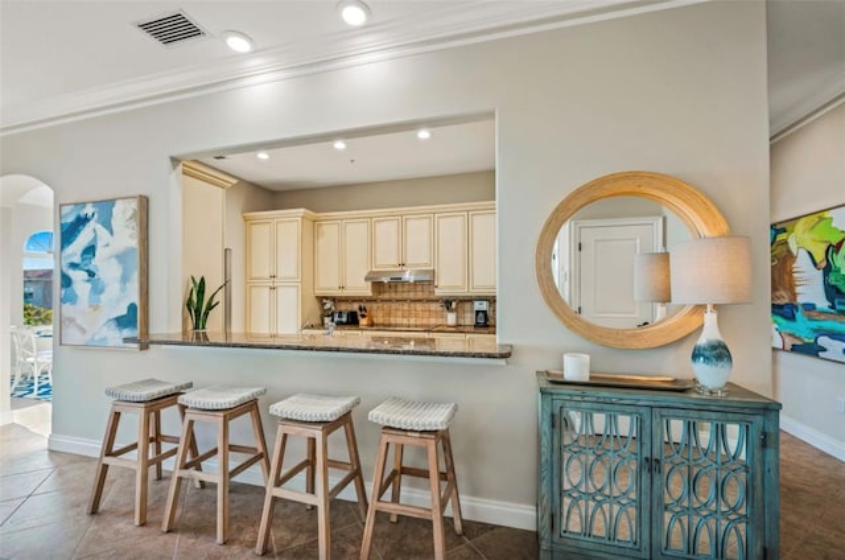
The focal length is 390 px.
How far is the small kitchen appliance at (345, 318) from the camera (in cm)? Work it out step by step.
Endpoints: (332, 317), (358, 317)
True size ≈ 34.9 cm
Apparent size = 358 − 332 = 26 px
Distance = focal length × true size ÷ apparent size = 390 × 34.9 ÷ 26 = 523.5 cm
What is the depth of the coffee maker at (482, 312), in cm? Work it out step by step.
Endpoints: (481, 299), (481, 327)
True size ≈ 33.5 cm
Apparent size = 327 − 299 = 28 px
Distance = focal length × true size ÷ apparent size = 390 × 33.5 ÷ 28 = 466.6 cm
